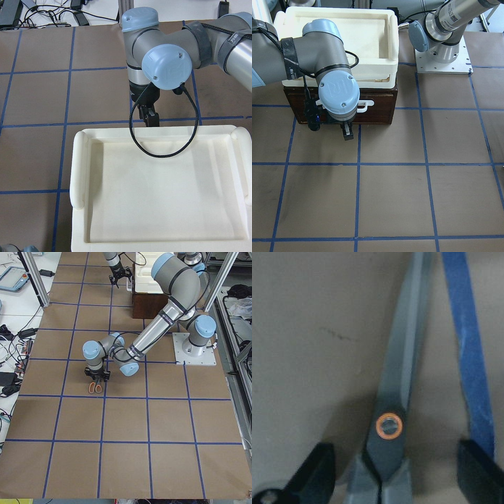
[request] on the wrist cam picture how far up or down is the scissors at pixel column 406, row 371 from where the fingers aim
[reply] Up 4 centimeters.
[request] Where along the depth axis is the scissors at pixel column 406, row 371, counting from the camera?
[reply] 14 centimeters.
